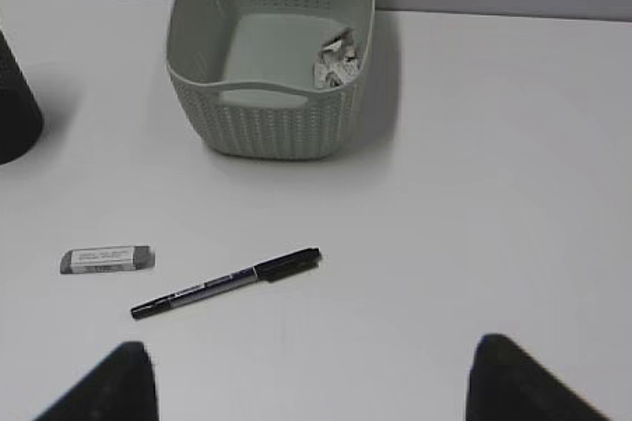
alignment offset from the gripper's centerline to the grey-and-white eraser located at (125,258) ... Left 12.9cm, down 13.4cm
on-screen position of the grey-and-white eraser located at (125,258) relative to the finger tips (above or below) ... Above
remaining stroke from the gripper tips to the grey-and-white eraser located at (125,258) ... 34.8cm
